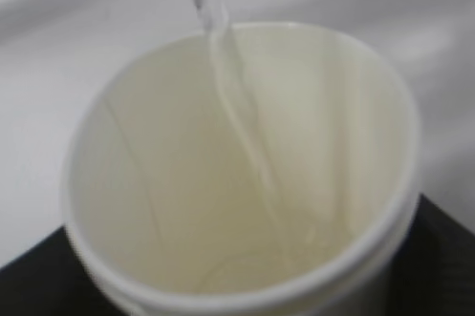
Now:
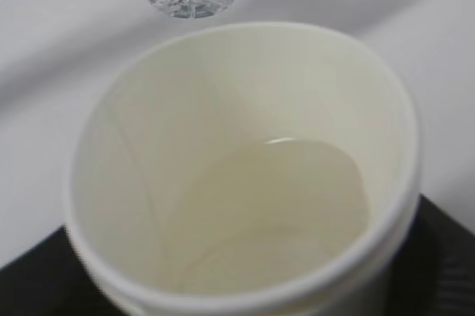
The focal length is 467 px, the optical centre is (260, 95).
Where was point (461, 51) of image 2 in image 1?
out of view
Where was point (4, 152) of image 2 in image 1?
[127, 35]
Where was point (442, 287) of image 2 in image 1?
on the gripper
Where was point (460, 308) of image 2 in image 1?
on the gripper
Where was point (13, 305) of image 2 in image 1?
on the gripper
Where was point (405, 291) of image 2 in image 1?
on the gripper
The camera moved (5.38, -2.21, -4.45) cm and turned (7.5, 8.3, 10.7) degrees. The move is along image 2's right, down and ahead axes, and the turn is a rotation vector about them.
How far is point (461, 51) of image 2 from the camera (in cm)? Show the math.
In image 1: out of view, so can't triangulate
Depth ~ 28.8 cm
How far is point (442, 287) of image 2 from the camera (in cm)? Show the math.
In image 1: it moves with the camera, so can't triangulate
Depth ~ 7.8 cm
